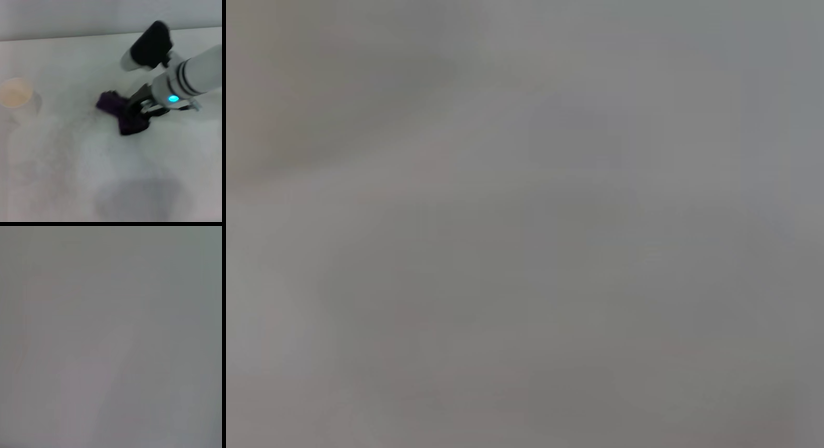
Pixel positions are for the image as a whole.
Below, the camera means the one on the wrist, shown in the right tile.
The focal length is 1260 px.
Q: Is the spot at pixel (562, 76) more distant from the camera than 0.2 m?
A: yes
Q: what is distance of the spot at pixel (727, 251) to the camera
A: 25.2 cm
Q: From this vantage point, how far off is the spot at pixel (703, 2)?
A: 28.5 cm
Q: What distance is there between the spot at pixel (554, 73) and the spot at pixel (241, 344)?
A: 8.9 cm
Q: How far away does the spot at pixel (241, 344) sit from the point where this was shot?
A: 24.0 cm
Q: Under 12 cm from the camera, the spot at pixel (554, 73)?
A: no
